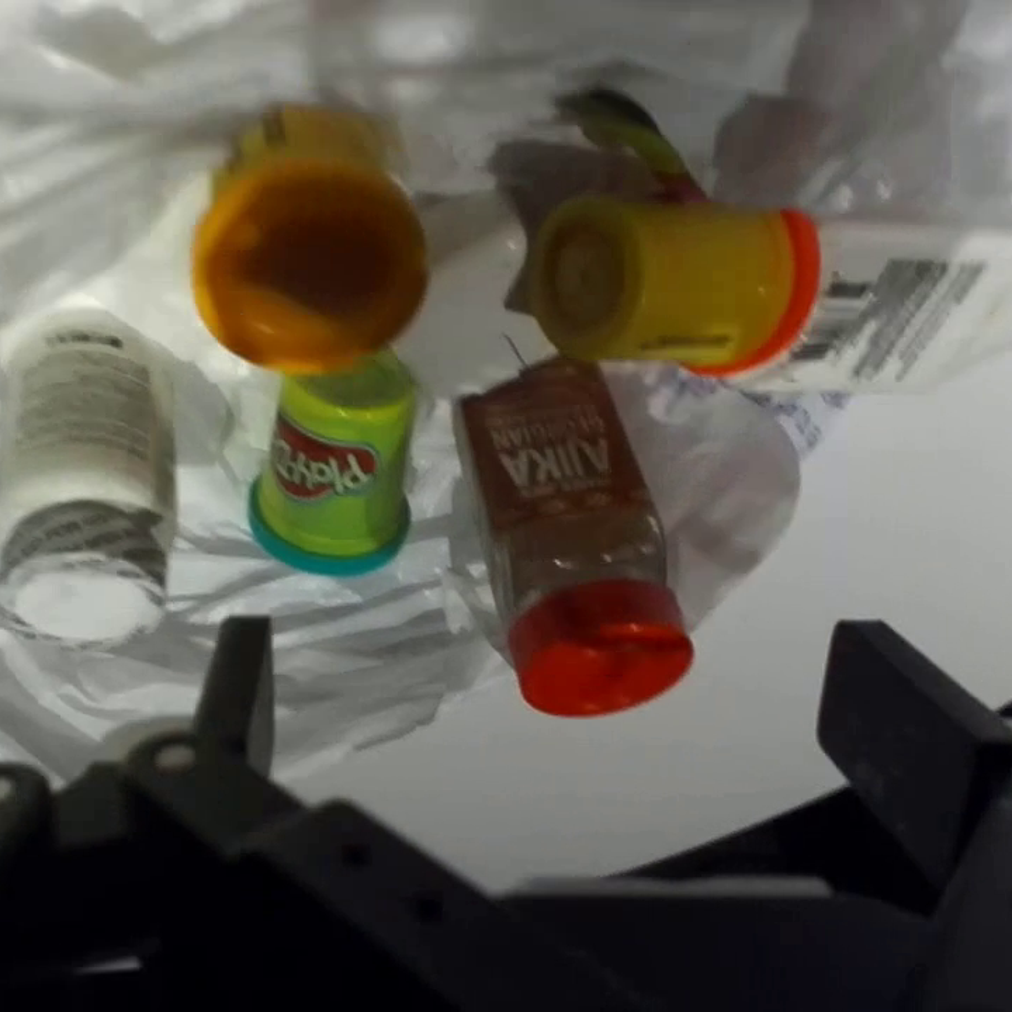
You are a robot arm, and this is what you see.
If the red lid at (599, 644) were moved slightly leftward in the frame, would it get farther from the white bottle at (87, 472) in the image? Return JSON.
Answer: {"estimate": "no"}
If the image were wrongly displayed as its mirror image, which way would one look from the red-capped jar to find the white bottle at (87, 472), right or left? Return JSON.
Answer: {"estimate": "right"}
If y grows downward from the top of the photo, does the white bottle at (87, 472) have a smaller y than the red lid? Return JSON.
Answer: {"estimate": "yes"}
